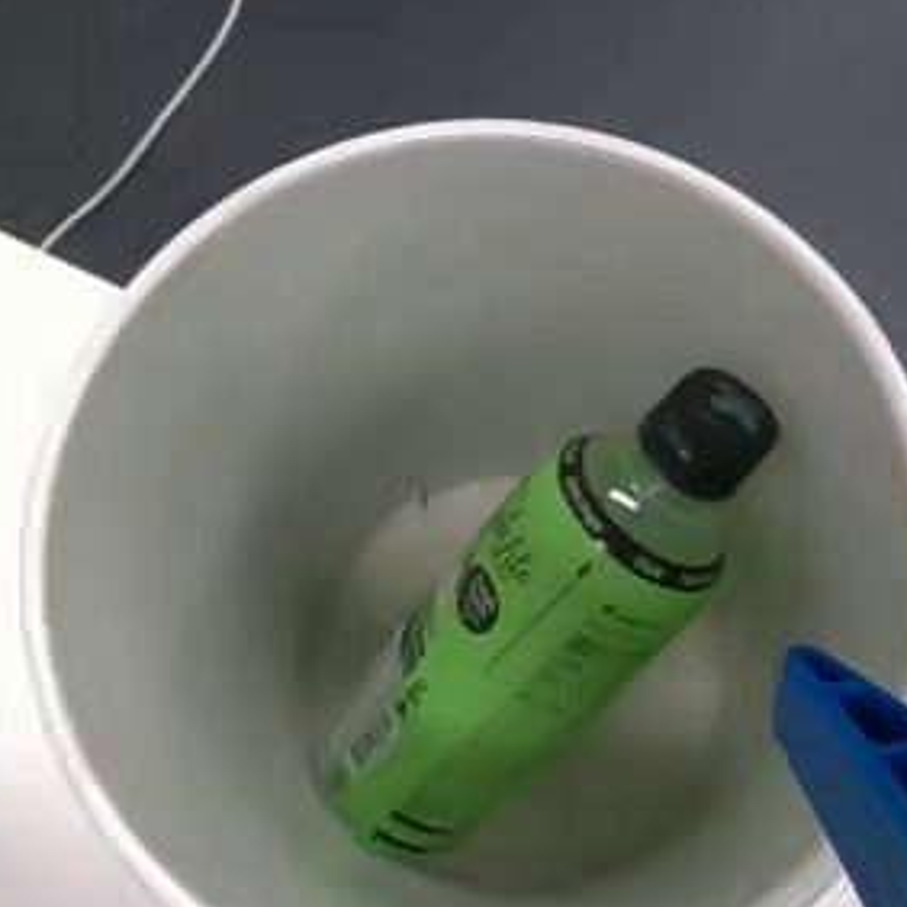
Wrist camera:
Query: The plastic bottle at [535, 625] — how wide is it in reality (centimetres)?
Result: about 6.0 centimetres
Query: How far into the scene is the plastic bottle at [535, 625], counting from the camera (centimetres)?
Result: about 36.2 centimetres
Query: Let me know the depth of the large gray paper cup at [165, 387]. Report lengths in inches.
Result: about 13.7 inches
